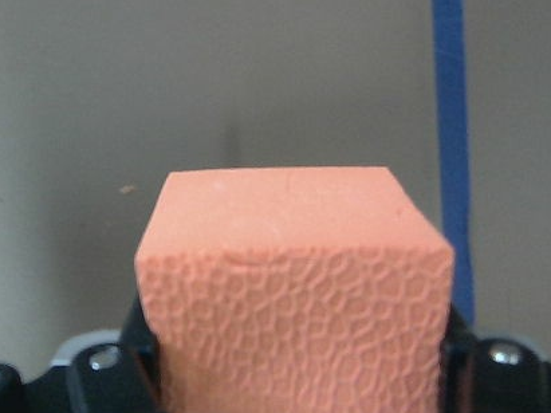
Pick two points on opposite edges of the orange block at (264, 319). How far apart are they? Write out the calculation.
Real size ~ 5.7 cm
Endpoints: (146, 319), (445, 319)
Size in the image = 445 - 146 = 299 px
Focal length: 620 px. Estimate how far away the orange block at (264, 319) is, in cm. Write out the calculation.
Depth = focal length * real size / size in the image = 620 * 5.7 / 299 = 11.8 cm
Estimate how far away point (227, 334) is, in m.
0.120
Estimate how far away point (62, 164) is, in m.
0.210
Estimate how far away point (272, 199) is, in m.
0.141
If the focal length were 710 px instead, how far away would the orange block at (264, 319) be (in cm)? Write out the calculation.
Depth = focal length * real size / size in the image = 710 * 5.7 / 299 = 13.5 cm
